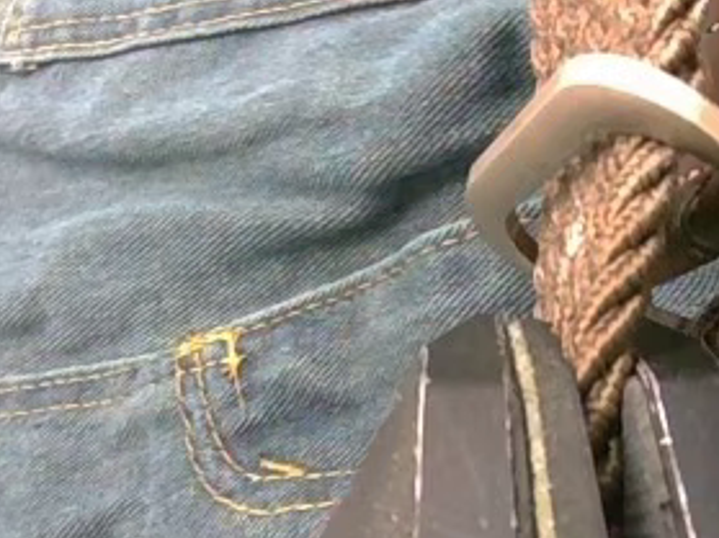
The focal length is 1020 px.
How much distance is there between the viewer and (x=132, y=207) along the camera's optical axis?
0.697 ft

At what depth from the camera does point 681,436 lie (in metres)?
0.066

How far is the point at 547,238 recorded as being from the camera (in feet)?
0.292

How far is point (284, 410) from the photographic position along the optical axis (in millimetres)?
181

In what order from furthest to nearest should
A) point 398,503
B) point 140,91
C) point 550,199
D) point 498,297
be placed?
1. point 140,91
2. point 498,297
3. point 550,199
4. point 398,503

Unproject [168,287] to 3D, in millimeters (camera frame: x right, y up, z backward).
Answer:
(-36, -4, -204)

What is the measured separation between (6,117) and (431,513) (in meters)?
0.205

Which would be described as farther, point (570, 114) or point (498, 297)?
point (498, 297)

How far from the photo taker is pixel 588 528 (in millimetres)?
63

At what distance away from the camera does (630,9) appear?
0.271 feet

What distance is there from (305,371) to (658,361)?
112 millimetres

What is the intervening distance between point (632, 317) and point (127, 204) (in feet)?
0.506

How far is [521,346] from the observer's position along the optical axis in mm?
78

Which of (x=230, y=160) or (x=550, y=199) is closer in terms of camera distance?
(x=550, y=199)

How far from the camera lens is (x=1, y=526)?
8.48 inches

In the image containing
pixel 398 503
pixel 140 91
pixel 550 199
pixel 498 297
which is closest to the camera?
pixel 398 503

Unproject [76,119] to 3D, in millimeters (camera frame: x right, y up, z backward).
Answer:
(-60, 32, -230)

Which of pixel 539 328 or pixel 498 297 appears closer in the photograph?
pixel 539 328

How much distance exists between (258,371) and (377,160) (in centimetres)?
4.3

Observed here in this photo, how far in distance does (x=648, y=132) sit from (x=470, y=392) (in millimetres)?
25

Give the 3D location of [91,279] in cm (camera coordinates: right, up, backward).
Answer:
(-5.4, -0.2, -21.6)

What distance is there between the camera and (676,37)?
7.8 cm

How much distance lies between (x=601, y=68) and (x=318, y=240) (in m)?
0.110
